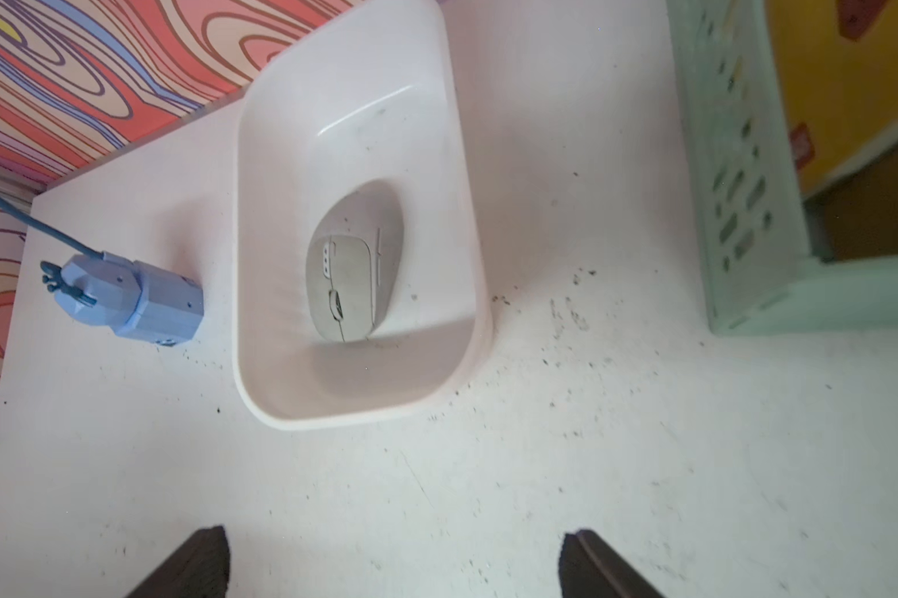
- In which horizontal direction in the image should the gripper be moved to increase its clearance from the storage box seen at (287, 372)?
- Right.
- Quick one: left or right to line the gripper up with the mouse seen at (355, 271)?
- Left.
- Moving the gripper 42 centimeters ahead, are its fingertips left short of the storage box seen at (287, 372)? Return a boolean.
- False
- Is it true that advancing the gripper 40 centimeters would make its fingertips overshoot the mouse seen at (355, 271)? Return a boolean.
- True
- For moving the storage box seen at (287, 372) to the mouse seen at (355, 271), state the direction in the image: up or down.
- Up.
